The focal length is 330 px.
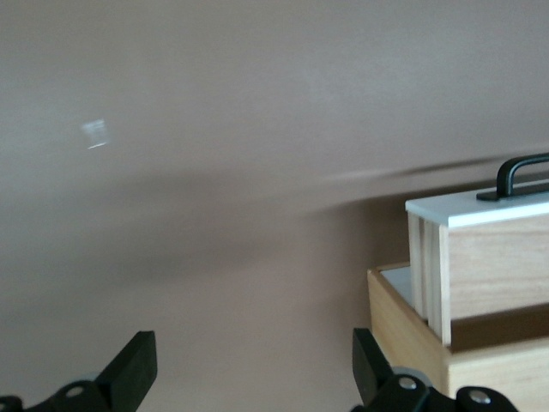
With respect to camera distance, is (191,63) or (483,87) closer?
(191,63)

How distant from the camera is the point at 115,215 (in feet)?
1.409

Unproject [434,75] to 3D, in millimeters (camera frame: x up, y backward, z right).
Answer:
(171, -422, 201)

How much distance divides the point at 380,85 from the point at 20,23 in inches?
16.75

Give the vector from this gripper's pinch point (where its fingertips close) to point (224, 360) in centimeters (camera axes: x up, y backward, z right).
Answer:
(-16.1, -32.7, -6.8)

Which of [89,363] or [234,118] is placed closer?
[234,118]

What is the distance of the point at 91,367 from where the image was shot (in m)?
0.476

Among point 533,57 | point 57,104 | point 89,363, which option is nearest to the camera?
point 57,104

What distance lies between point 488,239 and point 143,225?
409 millimetres

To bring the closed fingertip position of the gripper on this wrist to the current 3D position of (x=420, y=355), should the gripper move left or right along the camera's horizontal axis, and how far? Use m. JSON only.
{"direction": "right", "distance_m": 0.156}

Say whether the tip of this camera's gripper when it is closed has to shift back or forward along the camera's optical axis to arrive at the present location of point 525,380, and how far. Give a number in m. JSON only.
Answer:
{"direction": "forward", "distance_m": 0.134}

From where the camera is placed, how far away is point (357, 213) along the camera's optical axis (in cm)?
45.6

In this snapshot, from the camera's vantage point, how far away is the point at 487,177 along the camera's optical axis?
1.506ft

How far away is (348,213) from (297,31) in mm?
238

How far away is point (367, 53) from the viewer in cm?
41.0

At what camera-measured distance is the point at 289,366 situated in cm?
50.3

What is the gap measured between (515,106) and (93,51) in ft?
1.766

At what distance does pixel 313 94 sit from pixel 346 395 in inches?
17.96

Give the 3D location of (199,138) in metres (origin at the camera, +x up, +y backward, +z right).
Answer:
(0.089, -0.416, -0.097)

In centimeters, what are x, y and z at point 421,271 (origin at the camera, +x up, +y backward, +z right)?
(-6.3, -33.9, 14.8)

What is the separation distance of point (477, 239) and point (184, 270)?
35.8 cm

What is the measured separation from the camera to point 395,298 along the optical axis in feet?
1.294

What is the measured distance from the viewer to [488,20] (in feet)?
1.354

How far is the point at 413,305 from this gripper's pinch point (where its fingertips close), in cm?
26.8

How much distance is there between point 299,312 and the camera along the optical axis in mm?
484

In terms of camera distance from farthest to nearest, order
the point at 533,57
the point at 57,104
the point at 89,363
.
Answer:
the point at 89,363 → the point at 533,57 → the point at 57,104

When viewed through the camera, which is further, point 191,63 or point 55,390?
point 55,390
